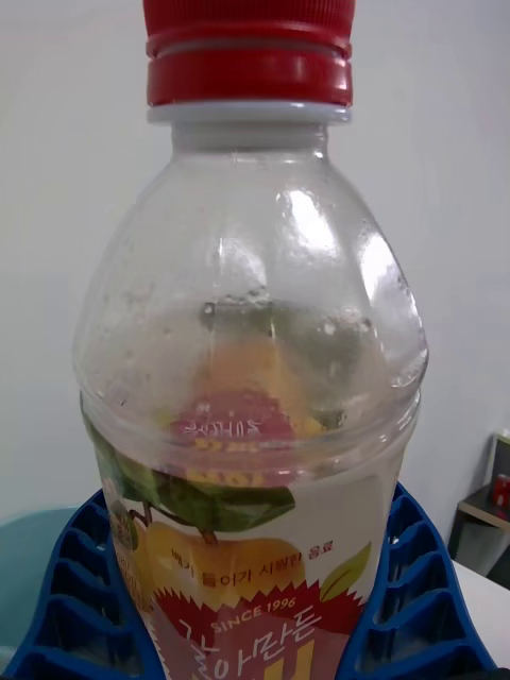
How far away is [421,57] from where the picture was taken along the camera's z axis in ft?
2.041

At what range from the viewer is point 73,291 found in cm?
35.0

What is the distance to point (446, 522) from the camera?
133.0cm

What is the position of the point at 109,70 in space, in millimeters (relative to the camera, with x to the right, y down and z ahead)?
(-115, -218, 331)

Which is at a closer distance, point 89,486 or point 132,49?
point 132,49

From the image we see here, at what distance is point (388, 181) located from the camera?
63.7cm

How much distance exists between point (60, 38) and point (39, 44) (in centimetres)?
1.6

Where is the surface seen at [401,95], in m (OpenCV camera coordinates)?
(0.217, -0.363, 0.608)

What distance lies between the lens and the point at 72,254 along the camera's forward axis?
342 millimetres

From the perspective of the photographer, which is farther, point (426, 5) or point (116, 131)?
point (426, 5)

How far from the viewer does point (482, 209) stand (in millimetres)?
937

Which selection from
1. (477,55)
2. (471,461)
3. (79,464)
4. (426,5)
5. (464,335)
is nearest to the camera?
(79,464)

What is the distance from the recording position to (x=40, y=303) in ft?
1.093

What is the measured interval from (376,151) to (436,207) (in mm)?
240

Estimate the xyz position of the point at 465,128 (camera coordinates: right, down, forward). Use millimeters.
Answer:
(402, -405, 781)

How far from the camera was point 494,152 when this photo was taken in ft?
2.959

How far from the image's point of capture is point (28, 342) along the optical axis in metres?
0.333

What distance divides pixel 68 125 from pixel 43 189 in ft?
0.176

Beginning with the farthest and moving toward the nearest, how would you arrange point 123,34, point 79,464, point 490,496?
point 490,496
point 79,464
point 123,34

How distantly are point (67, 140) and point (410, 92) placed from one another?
535 millimetres

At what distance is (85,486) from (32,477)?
0.170 ft

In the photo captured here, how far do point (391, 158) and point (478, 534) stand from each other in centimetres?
142.4
